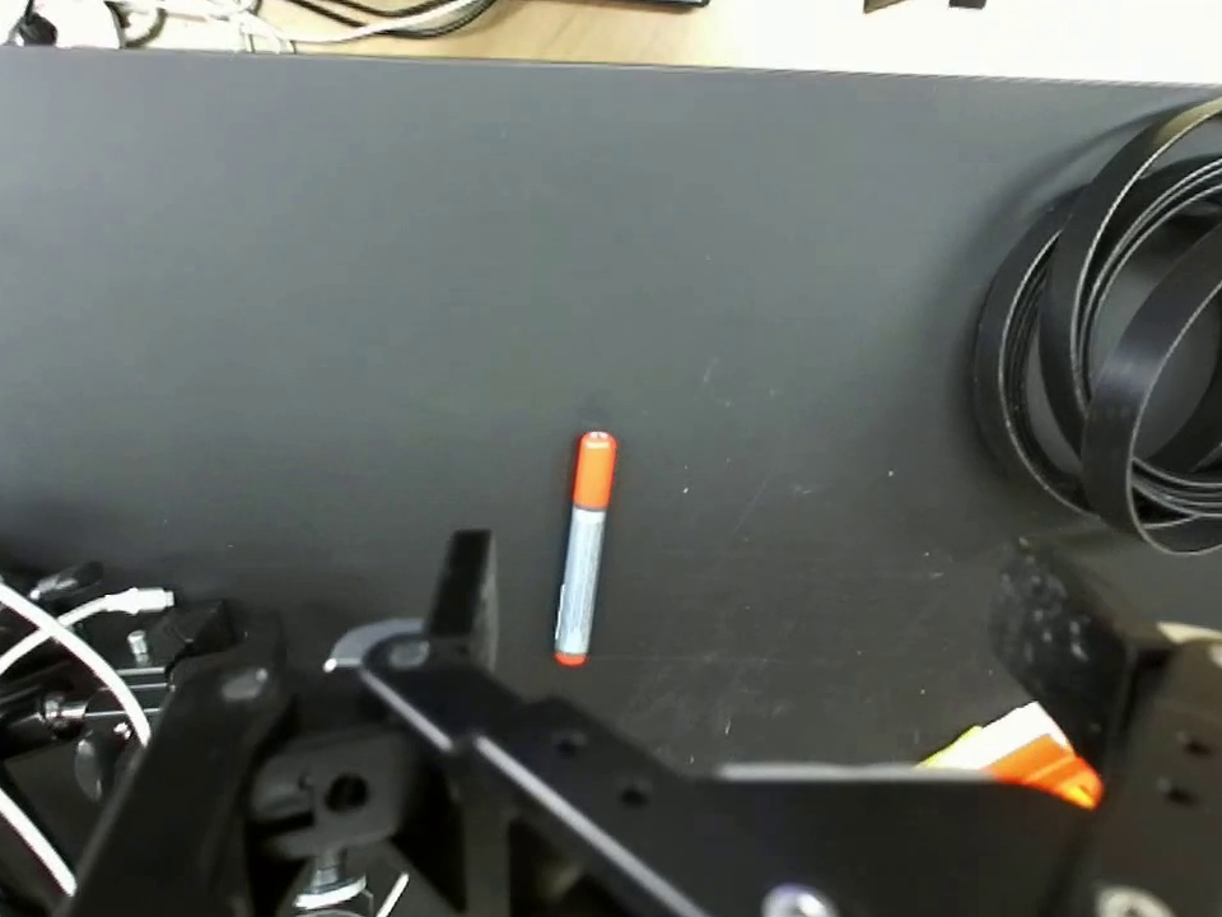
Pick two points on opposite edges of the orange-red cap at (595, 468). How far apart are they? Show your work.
Real size ≈ 4.1 cm
Edge pixels: (590, 509), (600, 432)
Size in the image = sqrt((600 - 590)^2 + (509 - 432)^2) = 78 px
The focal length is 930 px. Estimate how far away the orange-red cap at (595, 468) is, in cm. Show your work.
Depth = focal length * real size / size in the image = 930 * 4.1 / 78 = 48.9 cm
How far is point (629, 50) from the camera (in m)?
1.224
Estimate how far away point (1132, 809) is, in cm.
8.2
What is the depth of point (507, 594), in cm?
51.0
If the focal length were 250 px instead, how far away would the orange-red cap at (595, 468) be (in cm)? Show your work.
Depth = focal length * real size / size in the image = 250 * 4.1 / 78 = 13.1 cm
